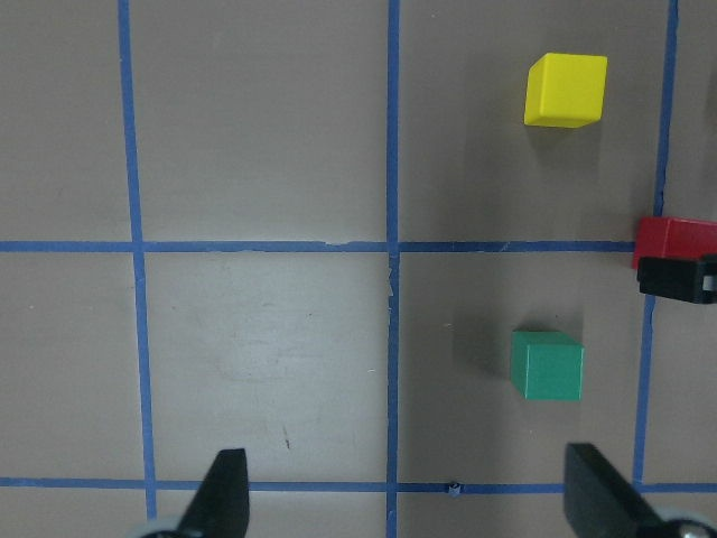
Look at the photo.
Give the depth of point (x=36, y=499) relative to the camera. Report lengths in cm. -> About 52.7cm
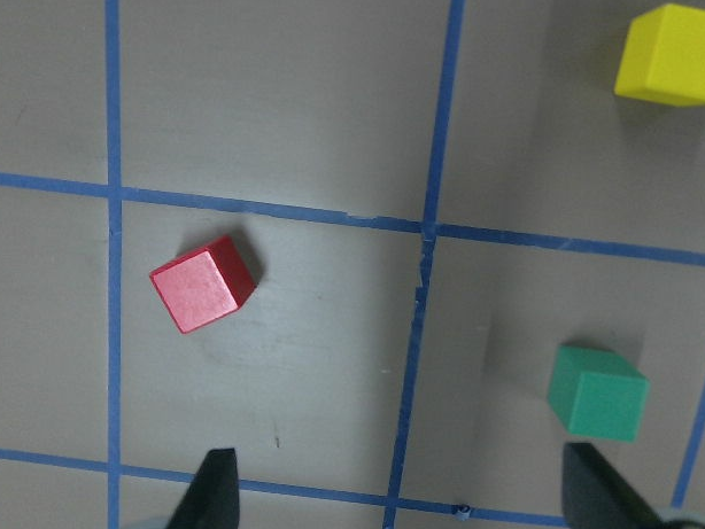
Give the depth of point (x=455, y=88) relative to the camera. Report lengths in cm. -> About 38.0cm
